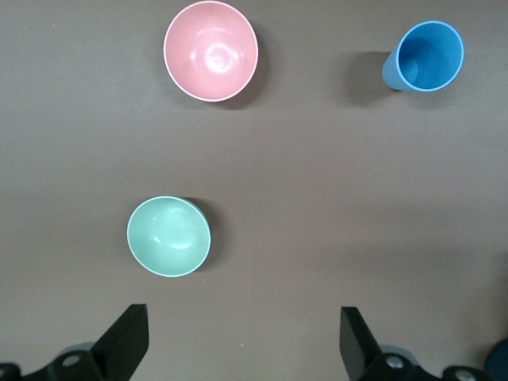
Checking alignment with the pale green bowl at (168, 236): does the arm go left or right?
left
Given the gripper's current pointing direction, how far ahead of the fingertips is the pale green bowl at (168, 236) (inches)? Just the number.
16.2
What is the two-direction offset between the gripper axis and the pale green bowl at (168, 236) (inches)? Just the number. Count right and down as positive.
-6.4, 2.5
